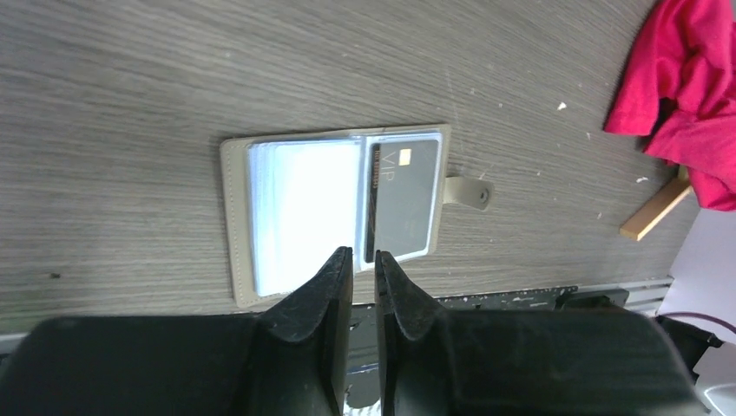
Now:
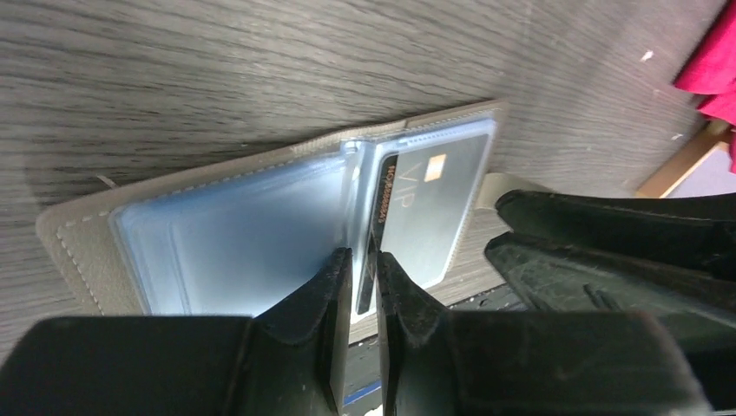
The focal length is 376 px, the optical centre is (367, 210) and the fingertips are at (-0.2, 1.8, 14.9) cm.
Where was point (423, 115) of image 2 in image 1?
[392, 127]
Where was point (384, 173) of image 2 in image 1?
[373, 154]
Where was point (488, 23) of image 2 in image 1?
[421, 80]
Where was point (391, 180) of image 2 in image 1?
[377, 160]
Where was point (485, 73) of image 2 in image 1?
[427, 107]
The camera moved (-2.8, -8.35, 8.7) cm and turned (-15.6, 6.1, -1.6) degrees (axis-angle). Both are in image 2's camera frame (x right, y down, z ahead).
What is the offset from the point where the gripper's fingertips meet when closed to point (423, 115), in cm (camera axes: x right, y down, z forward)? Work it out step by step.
Match in image 1: (392, 127)
Lens distortion: small
Corrected for the turn = (392, 127) rotated by (15.6, -6.1, 1.6) degrees = (356, 10)
Shift in y = 10 - 115 = -105 px
Pixels from centre = 10 - 210 = -200 px
Depth = (focal length * move down - pixels from centre * move ahead) / shift = (376 * (-8.35) - (-200) * 8.7) / (-105) = (-3139.6 - (-1740)) / (-105) = -1399.6 / (-105) = 13.3 cm
Right of the camera = (x - centre x) * depth / focal length = (423 - 367) * 13.3 / 376 = 2.0 cm
Down from the camera = (y - centre y) * depth / focal length = (115 - 210) * 13.3 / 376 = -3.4 cm
From the fingertips = (right, down, depth) - fingertips = (2.0, -3.4, 13.3) - (-0.2, 1.8, 14.9) = (2.2, -5.2, -1.6) cm
Would the fingertips close on that exact spot? no
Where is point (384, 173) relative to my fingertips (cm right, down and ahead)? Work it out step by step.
Match in image 1: (373, 154)
Lens distortion: small
Corrected for the turn = (373, 154) rotated by (15.6, -6.1, 1.6) degrees = (335, 41)
Shift in y = 41 - 173 = -132 px
Pixels from centre = 41 - 210 = -169 px
Depth = (focal length * move down - pixels from centre * move ahead) / shift = (376 * (-8.35) - (-169) * 8.7) / (-132) = (-3139.6 - (-1470.3)) / (-132) = -1669.3 / (-132) = 12.6 cm
Right of the camera = (x - centre x) * depth / focal length = (384 - 367) * 12.6 / 376 = 0.6 cm
Down from the camera = (y - centre y) * depth / focal length = (173 - 210) * 12.6 / 376 = -1.2 cm
From the fingertips = (right, down, depth) - fingertips = (0.6, -1.2, 12.6) - (-0.2, 1.8, 14.9) = (0.8, -3.0, -2.3) cm
Would the fingertips close on that exact spot? no
